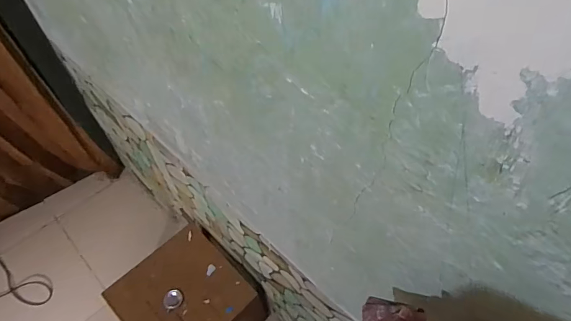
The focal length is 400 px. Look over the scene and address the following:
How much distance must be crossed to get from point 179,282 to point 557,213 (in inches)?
59.99

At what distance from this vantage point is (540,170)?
0.355 m

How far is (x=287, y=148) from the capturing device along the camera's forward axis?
2.323ft

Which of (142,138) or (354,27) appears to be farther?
(142,138)

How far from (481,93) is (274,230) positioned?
32.68 inches

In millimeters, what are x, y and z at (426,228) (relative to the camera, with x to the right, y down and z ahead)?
(200, 97, 552)

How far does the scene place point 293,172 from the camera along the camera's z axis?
0.746 meters

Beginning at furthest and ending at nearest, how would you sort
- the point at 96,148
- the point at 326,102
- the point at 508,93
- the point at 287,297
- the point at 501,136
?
the point at 96,148
the point at 287,297
the point at 326,102
the point at 501,136
the point at 508,93

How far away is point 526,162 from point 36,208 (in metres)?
2.370

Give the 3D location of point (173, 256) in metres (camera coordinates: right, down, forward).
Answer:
(-0.468, 0.403, 1.699)

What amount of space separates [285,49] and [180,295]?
1349 millimetres

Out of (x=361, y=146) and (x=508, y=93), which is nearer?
(x=508, y=93)

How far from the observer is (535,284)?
455mm

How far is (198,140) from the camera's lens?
1.044 metres

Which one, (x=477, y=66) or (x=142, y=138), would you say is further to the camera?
(x=142, y=138)

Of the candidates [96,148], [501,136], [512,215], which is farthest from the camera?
[96,148]

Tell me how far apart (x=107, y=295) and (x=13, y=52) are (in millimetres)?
1003

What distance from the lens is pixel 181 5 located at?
0.661 metres

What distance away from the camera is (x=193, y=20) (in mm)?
669

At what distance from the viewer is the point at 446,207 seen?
0.490m

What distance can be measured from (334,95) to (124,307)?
55.82 inches

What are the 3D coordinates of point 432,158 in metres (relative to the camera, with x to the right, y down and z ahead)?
(0.174, -0.003, 0.456)

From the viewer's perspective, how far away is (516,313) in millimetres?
522
